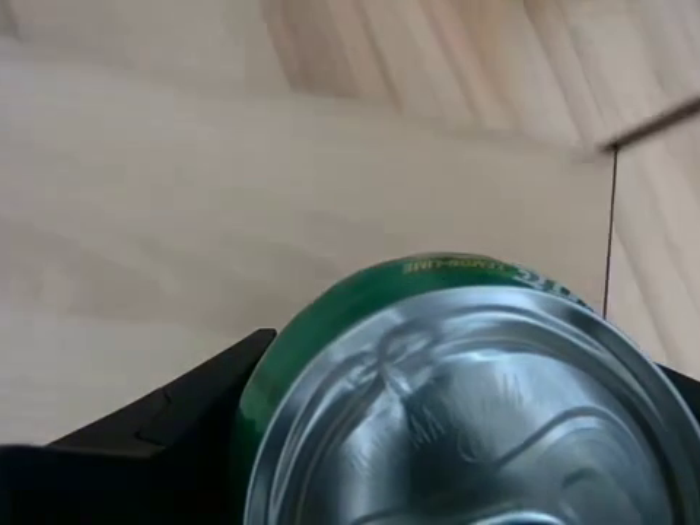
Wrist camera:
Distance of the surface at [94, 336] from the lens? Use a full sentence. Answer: The range from the camera to the surface at [94, 336] is 19 cm.
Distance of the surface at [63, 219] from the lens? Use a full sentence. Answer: The range from the camera to the surface at [63, 219] is 19 cm.
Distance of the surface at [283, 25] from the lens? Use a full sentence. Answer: The range from the camera to the surface at [283, 25] is 25 cm.
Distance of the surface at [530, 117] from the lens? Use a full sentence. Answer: The range from the camera to the surface at [530, 117] is 26 cm.
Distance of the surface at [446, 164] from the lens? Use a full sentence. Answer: The range from the camera to the surface at [446, 164] is 20 cm.
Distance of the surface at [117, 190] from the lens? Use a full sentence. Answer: The range from the camera to the surface at [117, 190] is 19 cm.
